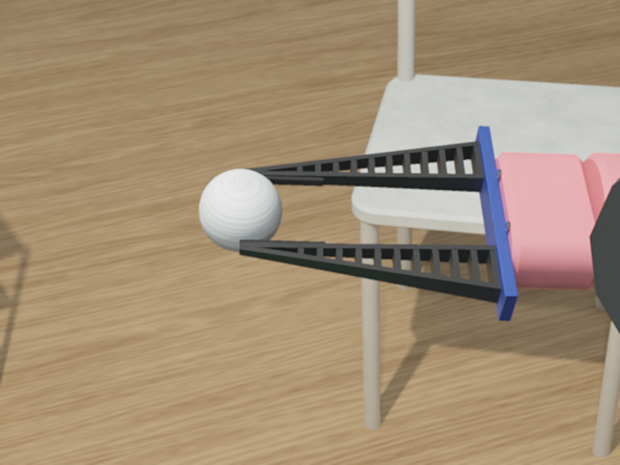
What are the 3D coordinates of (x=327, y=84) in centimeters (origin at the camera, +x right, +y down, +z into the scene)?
(4.4, -37.4, 293.5)

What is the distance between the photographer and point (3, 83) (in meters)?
3.015

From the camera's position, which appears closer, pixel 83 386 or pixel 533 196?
pixel 533 196

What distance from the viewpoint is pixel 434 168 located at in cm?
177.0

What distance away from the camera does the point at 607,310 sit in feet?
1.236

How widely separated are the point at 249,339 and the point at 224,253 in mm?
276

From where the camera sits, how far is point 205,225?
0.546 metres

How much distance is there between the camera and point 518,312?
86.38 inches

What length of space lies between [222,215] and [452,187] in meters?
0.119

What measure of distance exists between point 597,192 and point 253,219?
0.533 ft

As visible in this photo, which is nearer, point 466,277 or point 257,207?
point 257,207

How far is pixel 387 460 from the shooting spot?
190.8 cm

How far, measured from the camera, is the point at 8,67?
10.116 ft

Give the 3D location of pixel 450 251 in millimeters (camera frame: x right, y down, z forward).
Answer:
(66, 9, 542)

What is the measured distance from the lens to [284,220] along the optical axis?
2468 millimetres

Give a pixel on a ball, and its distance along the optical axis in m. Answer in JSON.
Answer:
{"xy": [239, 208], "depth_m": 0.535}

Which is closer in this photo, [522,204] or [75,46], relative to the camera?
[522,204]

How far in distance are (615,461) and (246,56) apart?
1604mm
